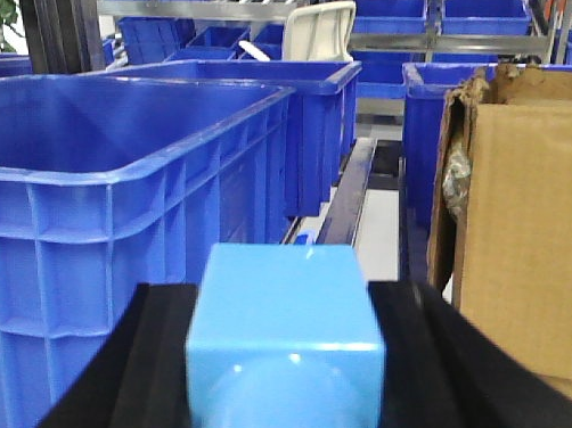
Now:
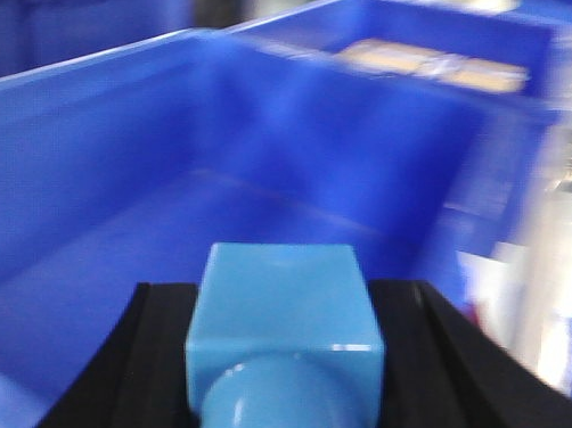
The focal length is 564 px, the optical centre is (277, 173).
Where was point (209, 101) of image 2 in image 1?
[57, 135]
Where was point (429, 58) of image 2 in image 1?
hidden
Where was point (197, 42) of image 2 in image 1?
[40, 83]
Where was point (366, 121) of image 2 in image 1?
[191, 122]
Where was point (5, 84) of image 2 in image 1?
out of view
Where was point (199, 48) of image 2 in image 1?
[42, 88]
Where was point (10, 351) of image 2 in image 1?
out of view
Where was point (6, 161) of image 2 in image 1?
out of view
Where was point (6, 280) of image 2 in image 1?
out of view
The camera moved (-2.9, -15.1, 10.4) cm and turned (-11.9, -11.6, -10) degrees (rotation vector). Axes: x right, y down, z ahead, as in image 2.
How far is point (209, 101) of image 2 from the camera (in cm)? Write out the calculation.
Match in image 1: (57, 135)
Lens distortion: small
With the camera's turn undone = (57, 135) rotated by (11.9, 11.6, 10) degrees = (194, -8)
Shift in y = -8 - 101 = -109 px
Pixels from centre = -8 - 173 = -181 px
Depth = (focal length × move down - pixels from centre × move ahead) / shift = (564 × (-15.1) - (-181) × 10.4) / (-109) = (-8516.4 - (-1882.4)) / (-109) = -6634 / (-109) = 60.9 cm
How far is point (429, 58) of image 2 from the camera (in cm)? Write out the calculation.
Match in image 1: hidden, so can't triangulate
Depth ≈ 87.4 cm
